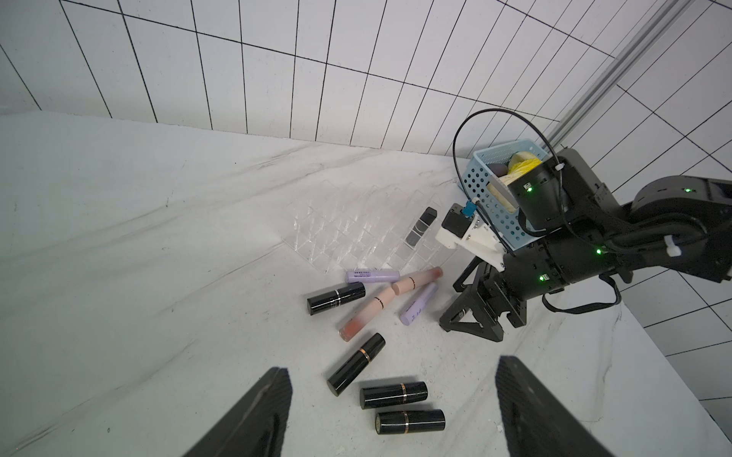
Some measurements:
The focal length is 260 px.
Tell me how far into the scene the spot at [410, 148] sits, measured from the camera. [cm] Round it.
64
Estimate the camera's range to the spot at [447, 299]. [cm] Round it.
41
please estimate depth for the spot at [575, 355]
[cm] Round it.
44
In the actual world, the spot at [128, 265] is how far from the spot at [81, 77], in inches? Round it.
11
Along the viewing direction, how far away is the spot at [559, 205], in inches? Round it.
10
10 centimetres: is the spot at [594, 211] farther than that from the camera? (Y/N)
Y
